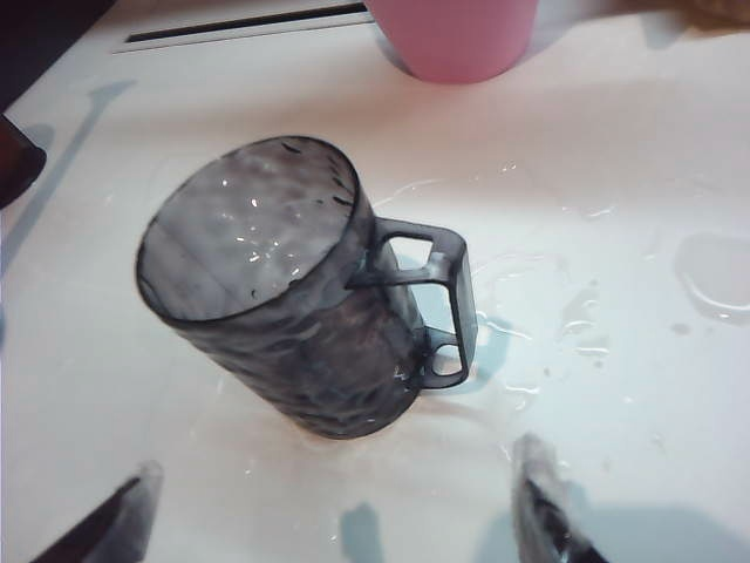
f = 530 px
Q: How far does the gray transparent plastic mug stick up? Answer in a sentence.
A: As it sits, the gray transparent plastic mug is 3.8 in tall.
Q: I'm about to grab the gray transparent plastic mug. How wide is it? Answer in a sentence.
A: The true width of the gray transparent plastic mug is 2.8 in.
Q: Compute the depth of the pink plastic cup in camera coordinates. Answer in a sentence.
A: The camera is separated from the pink plastic cup by 12.1 in.
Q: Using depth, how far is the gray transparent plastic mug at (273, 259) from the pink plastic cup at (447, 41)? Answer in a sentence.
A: The distance of the gray transparent plastic mug at (273, 259) from the pink plastic cup at (447, 41) is about 7.0 in.
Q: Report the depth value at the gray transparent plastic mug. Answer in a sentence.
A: The camera is separated from the gray transparent plastic mug by 8.6 in.
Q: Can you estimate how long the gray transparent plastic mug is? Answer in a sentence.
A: The longest visible dimension of the gray transparent plastic mug is 4.9 in.
